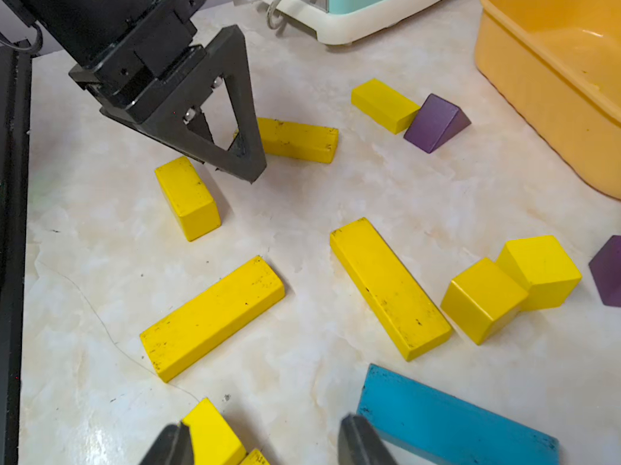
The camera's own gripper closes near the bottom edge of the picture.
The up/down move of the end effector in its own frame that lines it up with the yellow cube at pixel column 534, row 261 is 0.04 m down.
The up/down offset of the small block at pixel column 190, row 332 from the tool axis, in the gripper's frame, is 0.08 m down.
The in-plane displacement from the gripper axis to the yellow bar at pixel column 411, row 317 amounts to 0.09 m right and 0.07 m down.
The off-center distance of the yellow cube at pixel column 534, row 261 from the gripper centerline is 0.16 m right.
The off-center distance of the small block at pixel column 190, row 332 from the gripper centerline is 0.05 m left.
